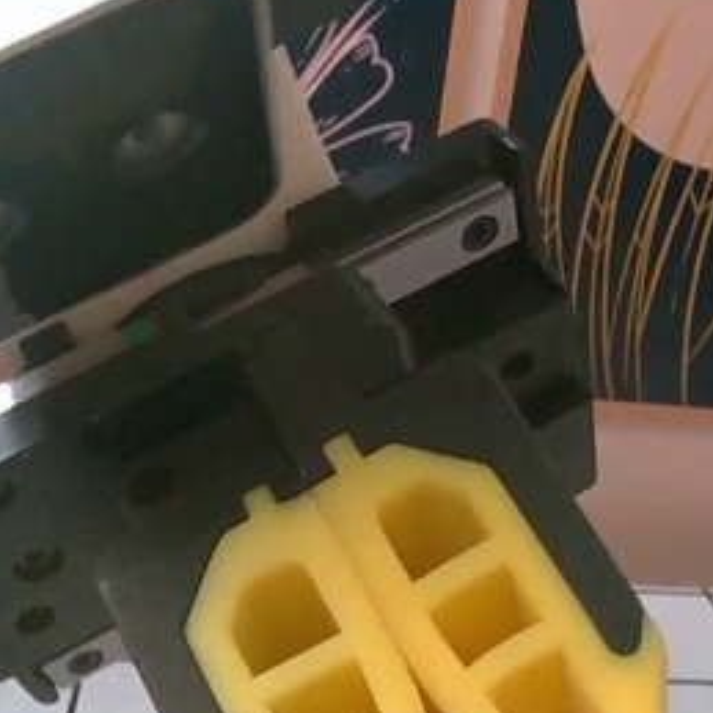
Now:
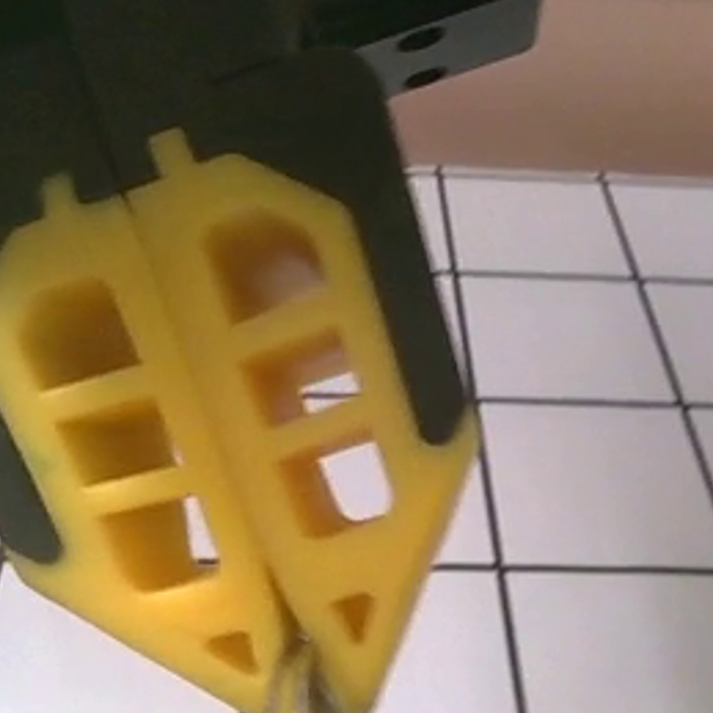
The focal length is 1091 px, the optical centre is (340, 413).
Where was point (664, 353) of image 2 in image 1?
out of view
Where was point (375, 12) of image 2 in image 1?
moved
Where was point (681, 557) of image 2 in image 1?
out of view
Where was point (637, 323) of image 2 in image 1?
out of view
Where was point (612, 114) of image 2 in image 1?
hidden
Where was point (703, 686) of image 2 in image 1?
out of view
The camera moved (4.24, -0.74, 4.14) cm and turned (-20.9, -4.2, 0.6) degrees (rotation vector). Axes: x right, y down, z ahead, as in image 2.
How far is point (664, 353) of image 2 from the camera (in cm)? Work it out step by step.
Same point in image 1: out of view, so can't triangulate
Depth ≈ 54.6 cm
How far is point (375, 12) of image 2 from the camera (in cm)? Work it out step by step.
Same point in image 1: it moved, so can't triangulate
Depth ≈ 13.6 cm
